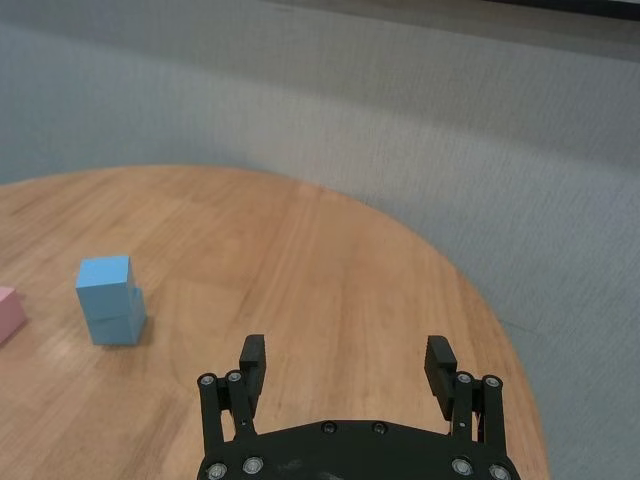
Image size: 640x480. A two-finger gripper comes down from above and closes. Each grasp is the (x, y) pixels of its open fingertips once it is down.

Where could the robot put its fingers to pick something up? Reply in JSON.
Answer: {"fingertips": [[71, 307], [154, 298]]}

